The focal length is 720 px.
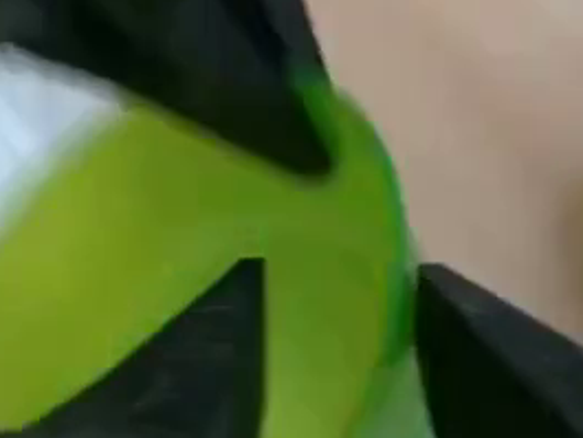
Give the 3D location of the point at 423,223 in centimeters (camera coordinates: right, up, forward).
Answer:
(4.6, -0.1, 25.1)

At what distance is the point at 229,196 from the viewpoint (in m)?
0.168

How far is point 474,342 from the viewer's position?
0.270 feet

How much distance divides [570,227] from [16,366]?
0.191 m

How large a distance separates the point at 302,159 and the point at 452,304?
60 millimetres

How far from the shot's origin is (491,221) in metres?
0.256

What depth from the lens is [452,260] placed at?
24.8cm

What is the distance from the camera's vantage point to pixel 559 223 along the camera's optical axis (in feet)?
0.854

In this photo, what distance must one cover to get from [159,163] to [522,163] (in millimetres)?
151

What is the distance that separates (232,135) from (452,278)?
6.1cm

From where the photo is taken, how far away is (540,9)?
0.998 ft

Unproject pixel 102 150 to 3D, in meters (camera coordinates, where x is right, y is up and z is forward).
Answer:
(-0.049, 0.018, 0.180)

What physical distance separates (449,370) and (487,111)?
0.202m

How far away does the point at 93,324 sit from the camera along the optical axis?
0.185 m

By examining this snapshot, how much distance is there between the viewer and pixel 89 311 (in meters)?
0.185

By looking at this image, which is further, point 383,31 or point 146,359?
point 383,31

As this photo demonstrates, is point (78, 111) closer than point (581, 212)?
No

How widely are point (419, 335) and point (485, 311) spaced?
0.020m

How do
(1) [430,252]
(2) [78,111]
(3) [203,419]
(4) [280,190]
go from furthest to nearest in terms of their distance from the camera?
(2) [78,111], (1) [430,252], (4) [280,190], (3) [203,419]

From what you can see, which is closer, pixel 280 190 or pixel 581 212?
pixel 280 190

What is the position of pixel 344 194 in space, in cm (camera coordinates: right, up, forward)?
(1.0, 0.5, 14.3)

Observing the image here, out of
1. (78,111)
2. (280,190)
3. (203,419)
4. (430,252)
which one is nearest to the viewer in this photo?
(203,419)

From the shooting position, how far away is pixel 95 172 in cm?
18.1
